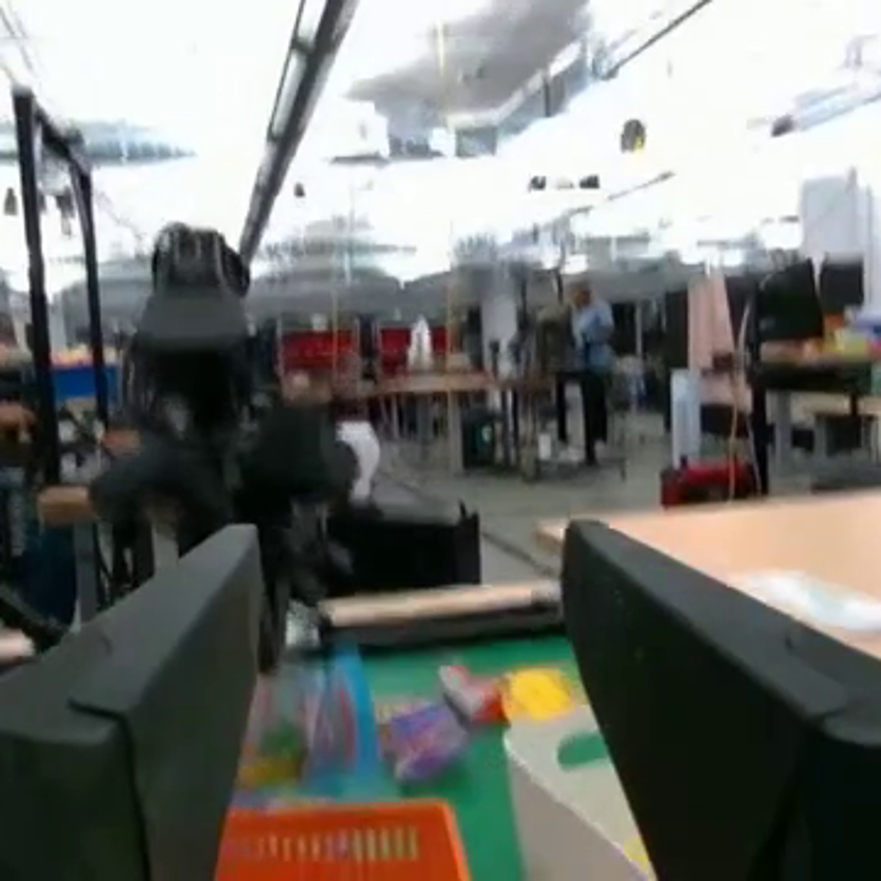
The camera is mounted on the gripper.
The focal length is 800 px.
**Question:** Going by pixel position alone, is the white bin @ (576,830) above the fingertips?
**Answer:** no

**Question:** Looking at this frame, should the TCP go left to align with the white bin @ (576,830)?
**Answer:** no

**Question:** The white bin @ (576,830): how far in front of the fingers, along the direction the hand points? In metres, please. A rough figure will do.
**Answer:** 0.17

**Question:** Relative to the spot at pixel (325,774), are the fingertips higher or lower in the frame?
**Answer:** higher

